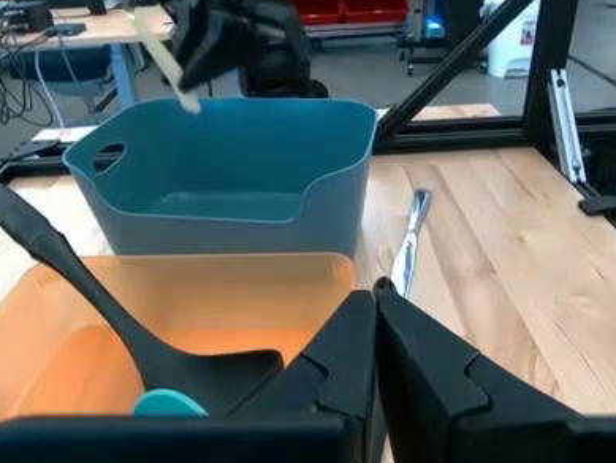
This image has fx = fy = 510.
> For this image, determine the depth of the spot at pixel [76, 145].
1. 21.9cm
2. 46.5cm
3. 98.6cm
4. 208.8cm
2.
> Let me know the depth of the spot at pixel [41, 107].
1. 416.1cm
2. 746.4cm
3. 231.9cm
3.
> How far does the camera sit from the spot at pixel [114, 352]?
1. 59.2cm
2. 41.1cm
2.
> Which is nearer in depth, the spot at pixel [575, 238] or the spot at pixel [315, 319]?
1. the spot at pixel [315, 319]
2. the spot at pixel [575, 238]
1.
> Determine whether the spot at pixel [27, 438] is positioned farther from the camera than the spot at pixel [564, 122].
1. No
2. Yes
1.
